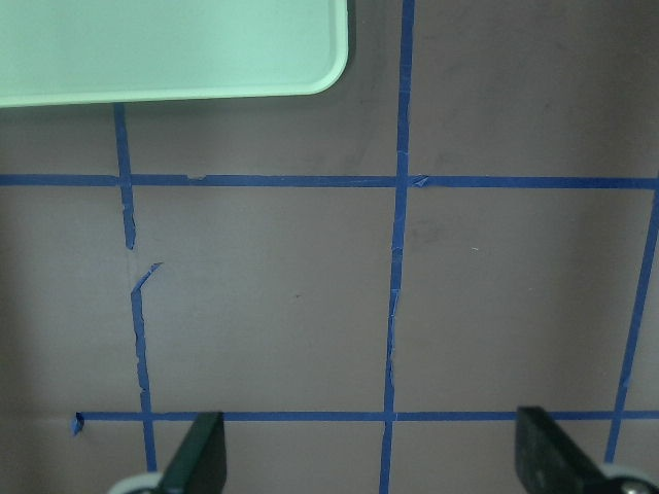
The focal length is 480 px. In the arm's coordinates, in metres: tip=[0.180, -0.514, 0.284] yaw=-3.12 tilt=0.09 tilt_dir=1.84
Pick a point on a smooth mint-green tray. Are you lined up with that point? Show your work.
Smooth mint-green tray: pixel (67, 50)
Spot straight below the gripper: (339, 254)
Gap right in the picture ≈ -0.219 m
Gap up in the picture ≈ 0.180 m
Picture right, in the arm's axes = (cos(yaw), sin(yaw)) = (cos(-3.12), sin(-3.12)) = (-1.000, -0.022)
Picture up, in the arm's axes = (-sin(yaw), cos(yaw)) = (0.022, -1.000)
Move = gap right × picture right + gap up × picture up = -0.219 × (-1.000, -0.022) + 0.180 × (0.022, -1.000) = (0.223, -0.175) m
Target = tip + move = (0.180, -0.514) + (0.223, -0.175) = (0.403, -0.689) m
Distance to move = √(0.223² + (-0.175)²) = 0.283 m
Lined up (within 0.02 m)? 0.283 ≥ 0.02, so no
